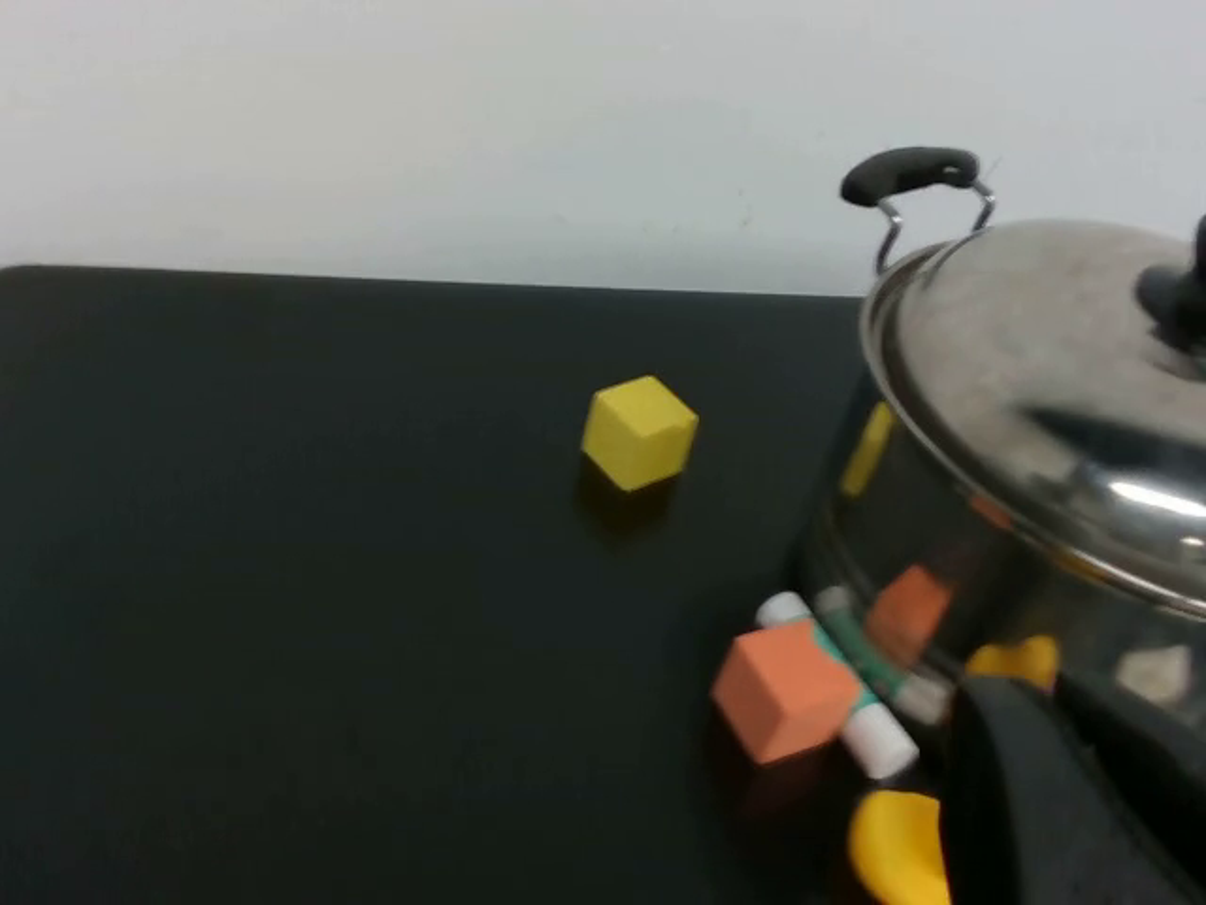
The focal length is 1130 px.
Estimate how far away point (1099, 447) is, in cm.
37.4
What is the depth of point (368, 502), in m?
0.508
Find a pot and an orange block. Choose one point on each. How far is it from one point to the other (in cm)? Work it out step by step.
Pot: pixel (1007, 523), depth ≈ 38.6 cm
Orange block: pixel (784, 696), depth ≈ 42.2 cm
Offset across the image ≈ 9.5 cm
Depth offset = 42.2 - 38.6 = 3.6 cm
Total distance = √(offset across the image² + depth offset²) = √(9.5² + 3.6²) = 10.2 cm
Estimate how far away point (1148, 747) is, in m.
0.094
